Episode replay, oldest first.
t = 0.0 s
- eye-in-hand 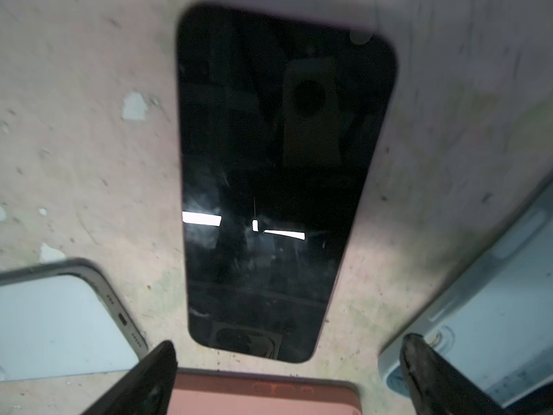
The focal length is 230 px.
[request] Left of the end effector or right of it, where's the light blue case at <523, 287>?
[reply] Right.
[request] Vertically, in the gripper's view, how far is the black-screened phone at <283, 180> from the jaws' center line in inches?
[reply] 2.2 inches up.
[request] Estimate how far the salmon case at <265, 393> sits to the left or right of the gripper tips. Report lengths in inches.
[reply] 0.5 inches to the left.
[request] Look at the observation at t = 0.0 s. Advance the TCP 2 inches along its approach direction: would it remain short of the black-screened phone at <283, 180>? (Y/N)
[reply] N.
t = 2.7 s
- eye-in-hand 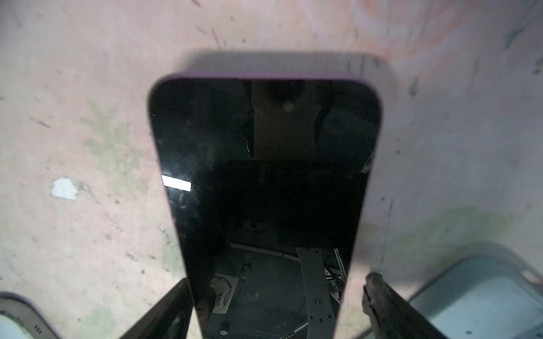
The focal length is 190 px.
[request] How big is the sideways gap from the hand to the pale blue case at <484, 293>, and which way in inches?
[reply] 4.0 inches to the right.
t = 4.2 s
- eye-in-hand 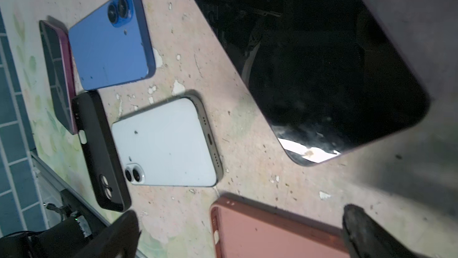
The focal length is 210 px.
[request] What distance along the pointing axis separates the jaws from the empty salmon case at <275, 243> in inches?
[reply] 1.1 inches.
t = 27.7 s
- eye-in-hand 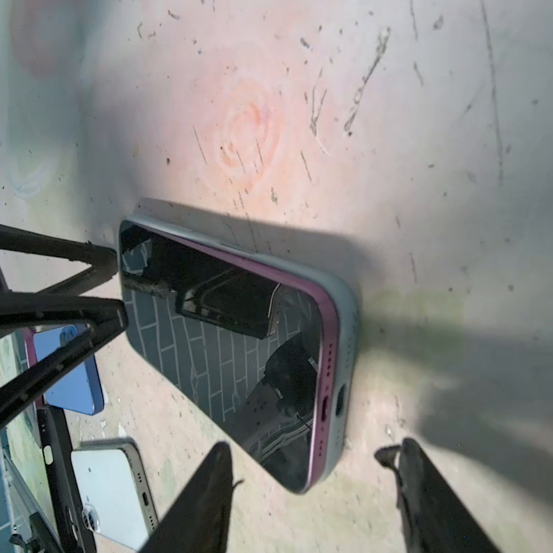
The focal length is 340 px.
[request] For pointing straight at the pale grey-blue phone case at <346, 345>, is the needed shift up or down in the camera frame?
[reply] Up.
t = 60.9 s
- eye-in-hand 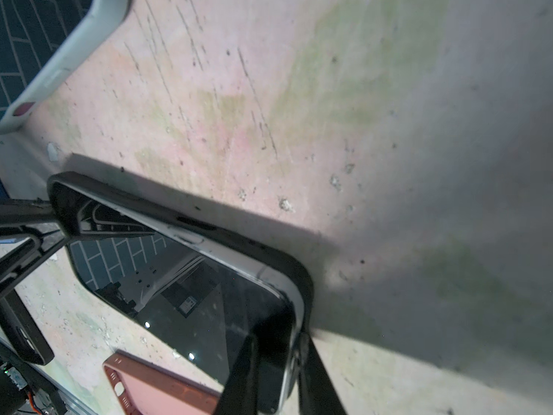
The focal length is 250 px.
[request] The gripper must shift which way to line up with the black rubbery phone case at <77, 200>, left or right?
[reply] Left.
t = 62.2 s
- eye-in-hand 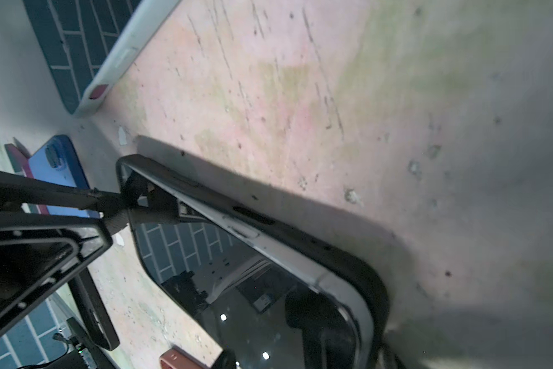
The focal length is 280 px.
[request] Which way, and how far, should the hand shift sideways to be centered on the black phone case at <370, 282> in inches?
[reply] 0.8 inches to the right.
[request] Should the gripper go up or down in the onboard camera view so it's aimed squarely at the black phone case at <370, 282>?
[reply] Up.
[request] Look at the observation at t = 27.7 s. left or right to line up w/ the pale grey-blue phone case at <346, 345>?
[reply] Right.
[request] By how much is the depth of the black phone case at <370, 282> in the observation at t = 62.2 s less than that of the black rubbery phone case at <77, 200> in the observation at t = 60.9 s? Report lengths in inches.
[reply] 1.7 inches.
